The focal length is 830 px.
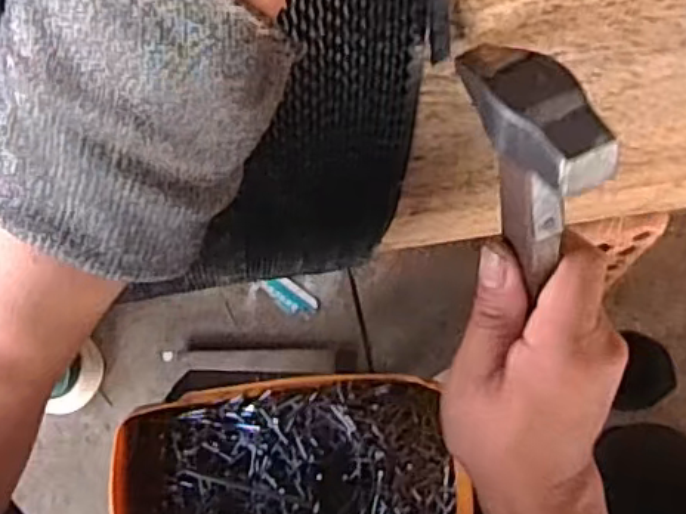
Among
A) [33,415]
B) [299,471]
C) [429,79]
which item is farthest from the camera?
[299,471]

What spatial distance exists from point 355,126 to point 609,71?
0.373 ft

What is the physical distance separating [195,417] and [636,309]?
67.0 centimetres

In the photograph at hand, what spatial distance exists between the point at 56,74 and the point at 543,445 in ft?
0.830

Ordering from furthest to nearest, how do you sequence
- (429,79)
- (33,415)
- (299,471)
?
(299,471) → (429,79) → (33,415)

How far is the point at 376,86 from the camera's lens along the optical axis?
1.133ft

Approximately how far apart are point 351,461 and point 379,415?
0.034 m

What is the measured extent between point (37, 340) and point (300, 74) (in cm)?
14.3

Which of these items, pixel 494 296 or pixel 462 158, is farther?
pixel 462 158

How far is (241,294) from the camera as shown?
926 millimetres

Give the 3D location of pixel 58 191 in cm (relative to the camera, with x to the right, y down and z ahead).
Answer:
(-9.3, -2.1, 27.1)

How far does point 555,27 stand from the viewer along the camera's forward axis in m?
0.345

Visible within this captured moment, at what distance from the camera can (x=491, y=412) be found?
36.3 centimetres

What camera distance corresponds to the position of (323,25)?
320mm

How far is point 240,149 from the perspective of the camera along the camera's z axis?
10.73 inches

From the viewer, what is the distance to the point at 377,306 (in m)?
0.938

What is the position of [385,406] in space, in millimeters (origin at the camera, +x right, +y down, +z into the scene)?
(27, 97, 524)

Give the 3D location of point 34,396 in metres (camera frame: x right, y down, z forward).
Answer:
(-0.116, 0.053, 0.306)

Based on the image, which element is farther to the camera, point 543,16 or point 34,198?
point 543,16

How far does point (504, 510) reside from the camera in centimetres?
38.6

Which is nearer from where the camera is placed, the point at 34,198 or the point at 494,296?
the point at 34,198

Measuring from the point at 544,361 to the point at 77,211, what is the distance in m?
0.199

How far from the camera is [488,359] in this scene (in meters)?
0.364
